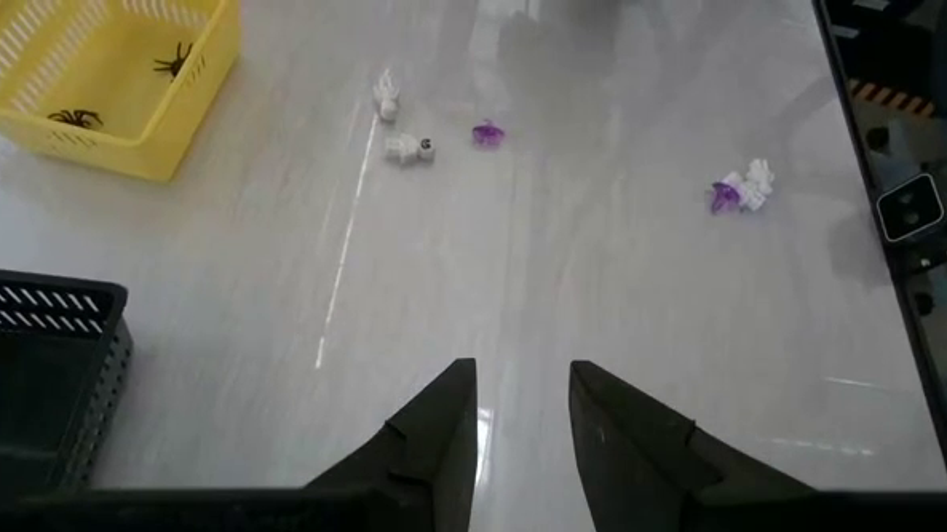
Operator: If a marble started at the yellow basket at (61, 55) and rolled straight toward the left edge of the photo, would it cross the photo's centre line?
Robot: no
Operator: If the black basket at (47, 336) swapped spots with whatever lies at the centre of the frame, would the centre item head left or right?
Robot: left
